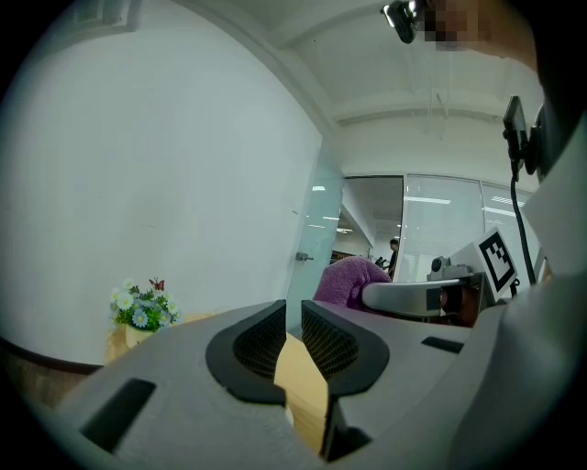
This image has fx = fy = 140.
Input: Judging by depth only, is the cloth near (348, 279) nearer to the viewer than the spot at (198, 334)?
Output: nope
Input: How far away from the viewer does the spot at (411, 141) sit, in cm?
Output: 151 cm
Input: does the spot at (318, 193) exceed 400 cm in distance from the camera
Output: nope
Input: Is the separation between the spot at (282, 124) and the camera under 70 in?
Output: yep
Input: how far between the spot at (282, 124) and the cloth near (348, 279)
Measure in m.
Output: 1.36 m
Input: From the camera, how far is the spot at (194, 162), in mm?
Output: 612 mm
